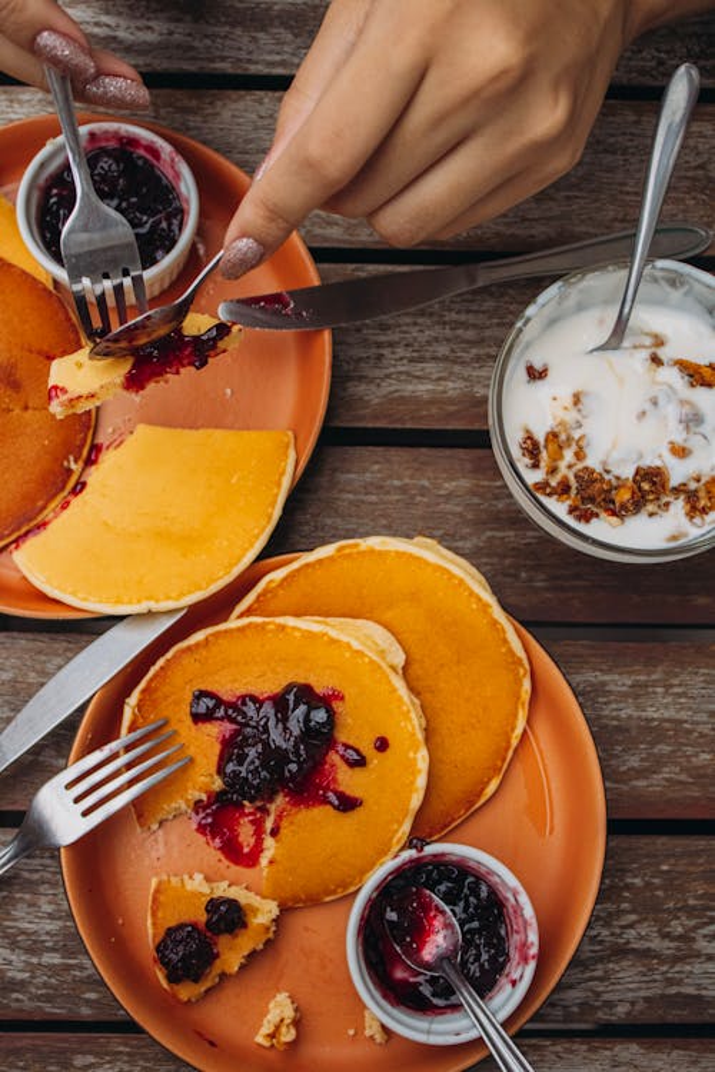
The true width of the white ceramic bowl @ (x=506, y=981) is 8.2 centimeters.
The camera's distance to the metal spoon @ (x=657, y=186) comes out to 64.7 centimeters.
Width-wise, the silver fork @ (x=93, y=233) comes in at 3.0 centimeters.
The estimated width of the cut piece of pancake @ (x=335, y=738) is 12.8 centimeters.
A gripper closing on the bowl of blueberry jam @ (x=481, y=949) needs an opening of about 8.3 centimeters.
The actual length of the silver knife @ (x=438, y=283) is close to 21.8 centimeters.
